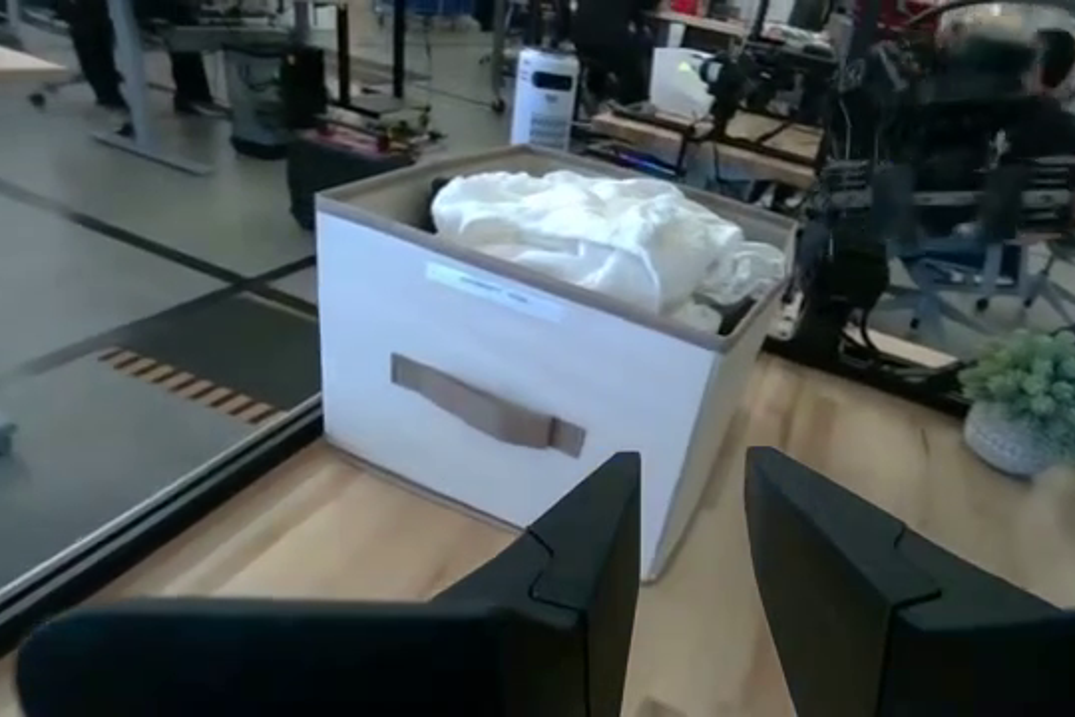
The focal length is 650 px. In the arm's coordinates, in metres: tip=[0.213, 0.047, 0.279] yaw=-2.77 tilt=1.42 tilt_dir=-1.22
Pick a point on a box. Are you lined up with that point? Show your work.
Box: pixel (524, 379)
Going straight down, the gripper lands: below the picture
Error right in the picture ≈ -0.052 m
Error up in the picture ≈ 0.271 m
Picture right, in the arm's axes = (cos(yaw), sin(yaw)) = (cos(-2.77), sin(-2.77)) = (-0.932, -0.363)
Picture up, in the arm's axes = (-sin(yaw), cos(yaw)) = (0.363, -0.932)
Move = error right × picture right + error up × picture up = -0.052 × (-0.932, -0.363) + 0.271 × (0.363, -0.932) = (0.147, -0.234) m
New position = tip + move = (0.213, 0.047) + (0.147, -0.234) = (0.360, -0.187) m
Distance to move = √(0.147² + (-0.234)²) = 0.276 m
Lined up (within 0.02 m)? 0.276 ≥ 0.02, so no
